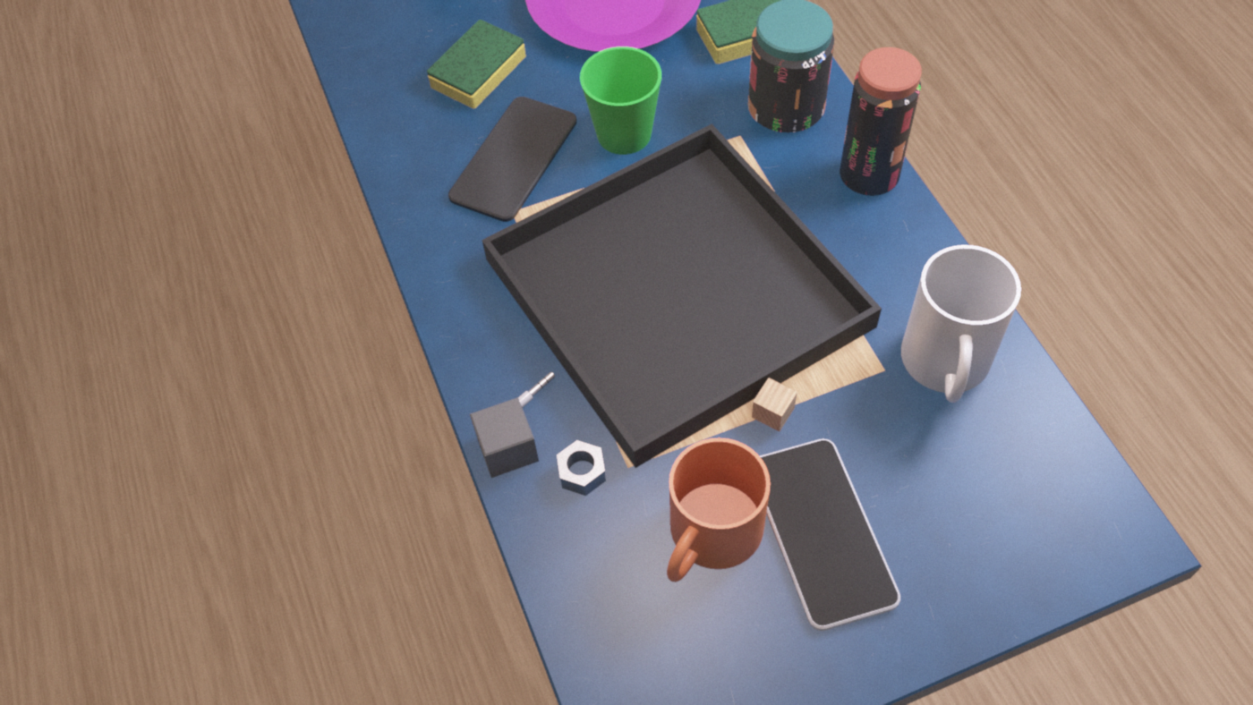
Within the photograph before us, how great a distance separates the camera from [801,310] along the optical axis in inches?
44.36

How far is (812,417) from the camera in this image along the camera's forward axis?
106.9 centimetres

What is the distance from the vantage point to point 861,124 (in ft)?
3.680

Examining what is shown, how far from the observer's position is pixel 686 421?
3.399ft

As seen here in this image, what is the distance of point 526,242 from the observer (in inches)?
46.55

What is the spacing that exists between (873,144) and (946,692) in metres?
0.931

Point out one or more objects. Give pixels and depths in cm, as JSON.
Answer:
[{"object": "cube", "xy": [773, 404], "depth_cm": 104.5}, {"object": "cup", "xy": [622, 85], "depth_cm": 124.0}]

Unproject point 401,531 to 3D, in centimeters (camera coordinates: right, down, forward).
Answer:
(-35.4, 28.2, 189.0)

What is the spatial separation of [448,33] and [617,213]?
32.8 centimetres

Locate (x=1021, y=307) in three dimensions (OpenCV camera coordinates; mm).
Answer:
(681, -78, 2070)

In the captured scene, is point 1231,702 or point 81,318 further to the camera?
point 81,318

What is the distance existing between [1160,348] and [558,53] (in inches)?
48.56

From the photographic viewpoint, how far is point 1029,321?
2.054 meters

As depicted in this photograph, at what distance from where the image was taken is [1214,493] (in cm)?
187.1

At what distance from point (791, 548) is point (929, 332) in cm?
21.8

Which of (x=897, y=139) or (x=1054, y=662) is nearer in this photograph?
(x=897, y=139)

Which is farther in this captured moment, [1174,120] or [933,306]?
[1174,120]

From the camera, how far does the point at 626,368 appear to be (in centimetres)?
110.1
